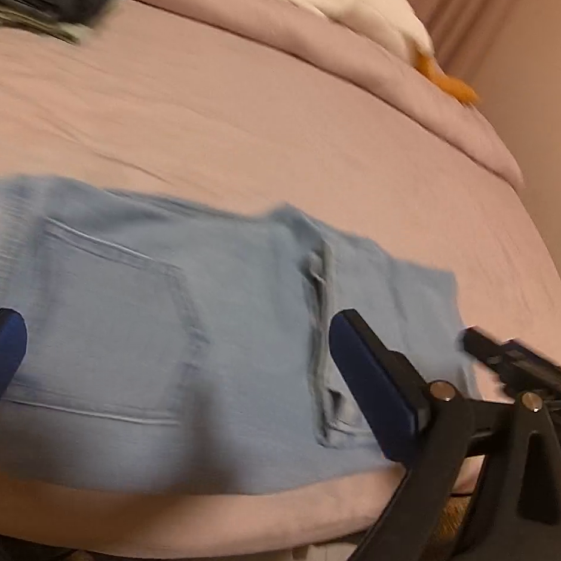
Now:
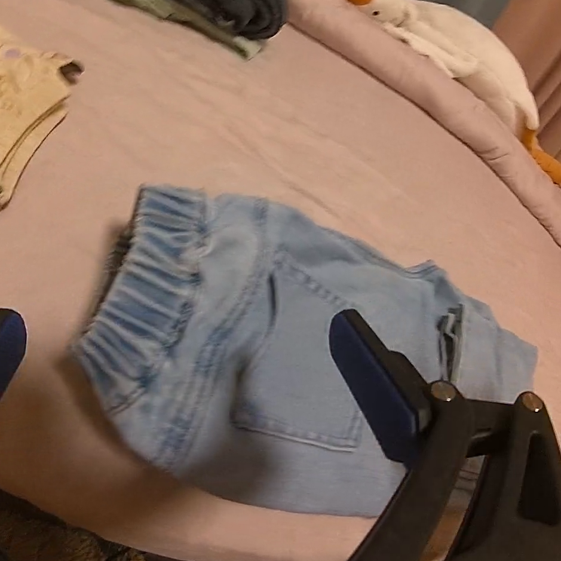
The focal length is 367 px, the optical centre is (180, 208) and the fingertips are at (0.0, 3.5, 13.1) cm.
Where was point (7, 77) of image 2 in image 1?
out of view
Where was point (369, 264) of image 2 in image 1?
[189, 219]
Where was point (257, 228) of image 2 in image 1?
[16, 205]
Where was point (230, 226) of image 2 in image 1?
out of view
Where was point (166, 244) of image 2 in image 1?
out of view
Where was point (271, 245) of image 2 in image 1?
[37, 219]
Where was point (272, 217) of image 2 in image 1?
[36, 192]
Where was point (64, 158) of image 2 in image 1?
out of view
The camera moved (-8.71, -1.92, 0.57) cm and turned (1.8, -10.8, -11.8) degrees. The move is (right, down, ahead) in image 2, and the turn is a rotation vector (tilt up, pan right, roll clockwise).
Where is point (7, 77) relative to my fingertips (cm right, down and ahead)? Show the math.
In image 1: out of view, so can't triangulate
Depth ≈ 20.9 cm
Right of the camera ≈ -11.2 cm
Down from the camera ≈ -8.5 cm
Offset = (right, down, depth) - fingertips = (-11.2, -8.5, 20.9) - (0.0, 3.5, 13.1) = (-11.2, -12.0, 7.8) cm
Between the fingers? no
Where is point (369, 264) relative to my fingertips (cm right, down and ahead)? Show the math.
In image 1: (189, 219)
Lens distortion: too large to triangulate
Depth ≈ 24.2 cm
Right of the camera ≈ 13.9 cm
Down from the camera ≈ 4.1 cm
Offset = (right, down, depth) - fingertips = (13.9, 4.1, 24.2) - (0.0, 3.5, 13.1) = (13.9, 0.6, 11.1) cm
Between the fingers? no
